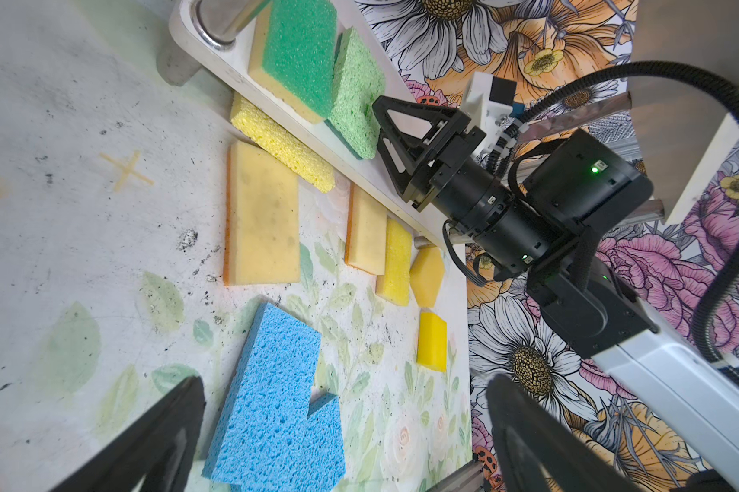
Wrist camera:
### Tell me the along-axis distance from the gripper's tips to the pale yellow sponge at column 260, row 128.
0.202 m

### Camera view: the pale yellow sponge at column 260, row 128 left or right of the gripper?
left

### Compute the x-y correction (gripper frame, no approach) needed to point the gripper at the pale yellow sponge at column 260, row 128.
left 0.072 m, up 0.046 m

